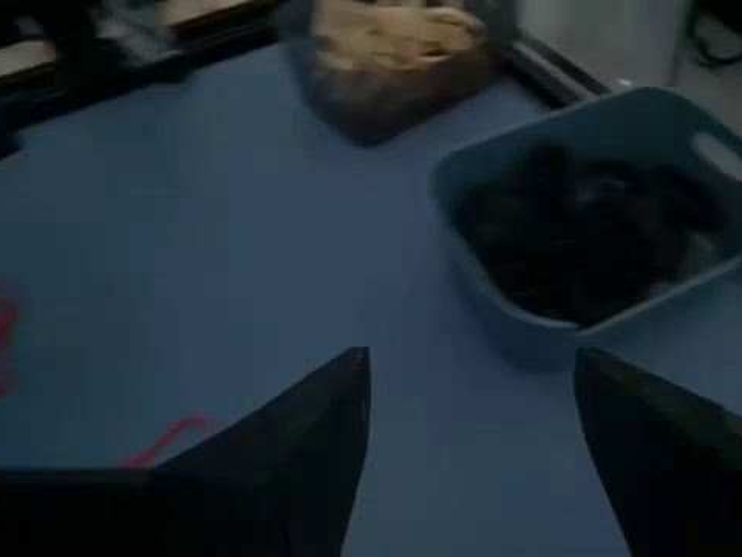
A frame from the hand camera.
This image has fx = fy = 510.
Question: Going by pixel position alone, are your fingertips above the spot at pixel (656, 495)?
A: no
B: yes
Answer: B: yes

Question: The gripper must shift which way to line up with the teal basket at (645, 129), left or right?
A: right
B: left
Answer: A: right

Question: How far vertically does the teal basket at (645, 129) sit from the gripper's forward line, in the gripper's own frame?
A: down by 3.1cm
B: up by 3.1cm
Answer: B: up by 3.1cm

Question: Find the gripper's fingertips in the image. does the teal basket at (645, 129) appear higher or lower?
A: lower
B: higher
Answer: B: higher

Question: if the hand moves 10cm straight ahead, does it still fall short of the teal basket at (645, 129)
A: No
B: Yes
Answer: B: Yes

